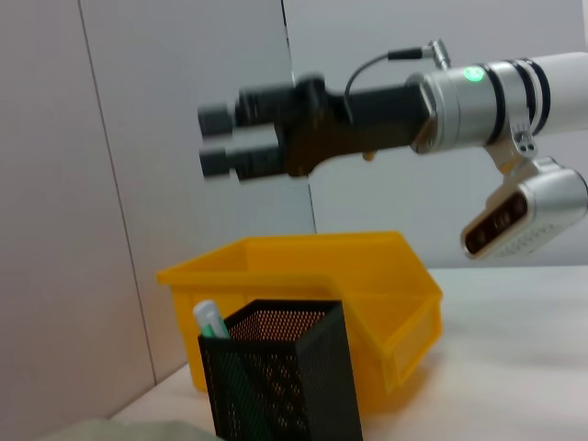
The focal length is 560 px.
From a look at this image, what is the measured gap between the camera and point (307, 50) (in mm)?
861

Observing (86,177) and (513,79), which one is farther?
(86,177)

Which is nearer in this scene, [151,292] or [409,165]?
[151,292]

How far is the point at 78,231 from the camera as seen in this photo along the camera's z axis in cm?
50.0

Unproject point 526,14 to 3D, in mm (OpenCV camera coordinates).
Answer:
(312, -273, 737)

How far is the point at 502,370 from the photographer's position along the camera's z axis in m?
0.484

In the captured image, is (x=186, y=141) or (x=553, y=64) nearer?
(x=553, y=64)

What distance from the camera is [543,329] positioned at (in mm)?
554

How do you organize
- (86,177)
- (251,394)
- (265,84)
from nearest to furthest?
1. (251,394)
2. (86,177)
3. (265,84)

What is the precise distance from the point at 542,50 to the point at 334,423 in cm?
60.0

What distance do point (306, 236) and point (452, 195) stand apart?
331mm

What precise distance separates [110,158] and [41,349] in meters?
0.186

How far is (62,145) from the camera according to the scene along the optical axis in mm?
494

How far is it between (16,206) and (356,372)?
0.297m

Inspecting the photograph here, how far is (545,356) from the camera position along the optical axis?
1.635ft

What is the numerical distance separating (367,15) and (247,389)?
2.084 ft

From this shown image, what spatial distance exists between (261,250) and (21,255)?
0.239m

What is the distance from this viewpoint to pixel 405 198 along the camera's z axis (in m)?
0.847

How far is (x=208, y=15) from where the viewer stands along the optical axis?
0.701 metres

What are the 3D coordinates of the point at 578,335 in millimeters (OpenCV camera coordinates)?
(271, 105, 528)

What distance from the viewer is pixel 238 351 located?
342 millimetres

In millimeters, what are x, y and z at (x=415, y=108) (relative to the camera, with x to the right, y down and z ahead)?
(87, -78, 383)

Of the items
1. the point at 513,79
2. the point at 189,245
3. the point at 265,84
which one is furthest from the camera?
the point at 265,84
